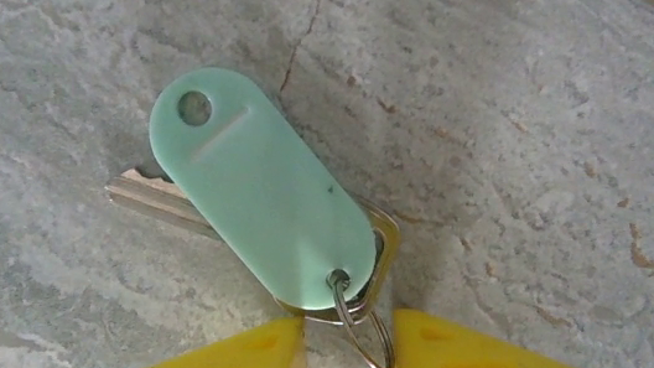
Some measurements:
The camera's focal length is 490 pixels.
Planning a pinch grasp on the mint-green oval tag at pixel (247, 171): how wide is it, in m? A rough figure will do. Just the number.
0.02

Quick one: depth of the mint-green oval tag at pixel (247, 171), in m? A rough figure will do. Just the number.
0.08

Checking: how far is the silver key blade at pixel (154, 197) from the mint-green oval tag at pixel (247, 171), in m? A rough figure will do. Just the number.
0.02

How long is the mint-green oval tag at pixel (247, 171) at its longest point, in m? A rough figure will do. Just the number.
0.05

